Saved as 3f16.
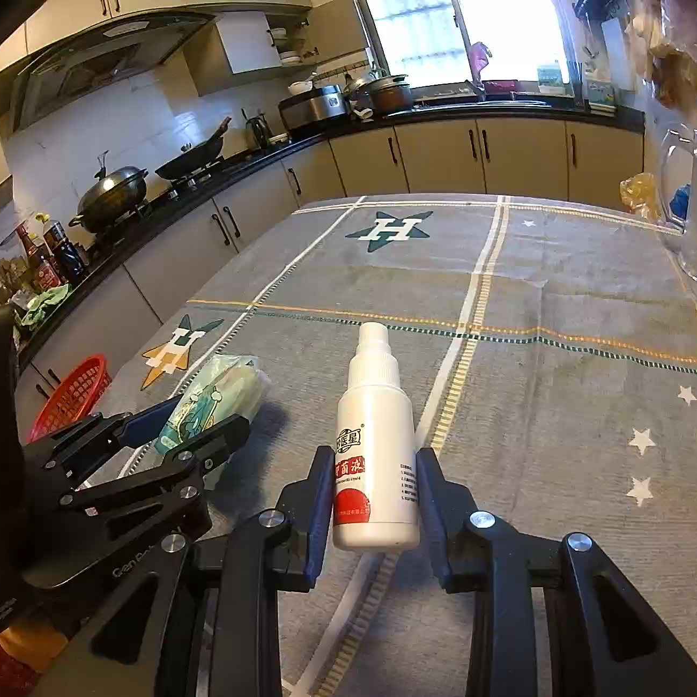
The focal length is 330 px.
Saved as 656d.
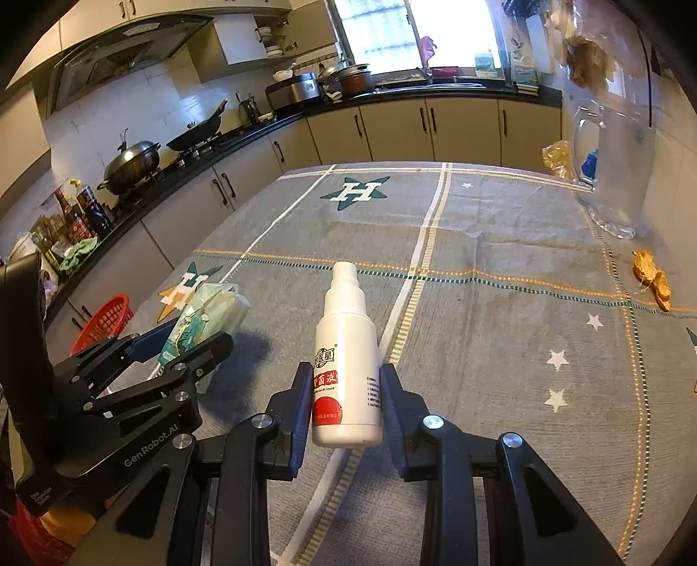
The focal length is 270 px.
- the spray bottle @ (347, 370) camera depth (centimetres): 10.6
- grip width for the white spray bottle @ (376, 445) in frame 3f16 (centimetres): 2.9
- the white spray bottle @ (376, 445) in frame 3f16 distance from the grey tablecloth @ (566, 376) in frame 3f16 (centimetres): 13.5
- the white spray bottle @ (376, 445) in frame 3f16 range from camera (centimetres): 10.8
